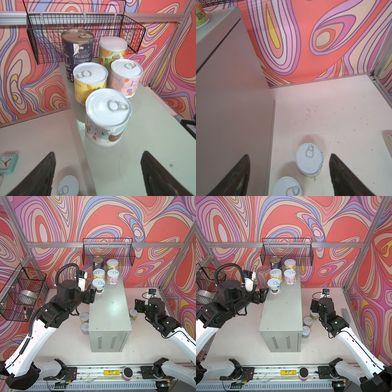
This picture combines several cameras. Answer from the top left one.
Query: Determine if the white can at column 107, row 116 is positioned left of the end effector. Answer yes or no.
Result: No
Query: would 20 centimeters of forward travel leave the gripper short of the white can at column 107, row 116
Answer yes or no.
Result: No
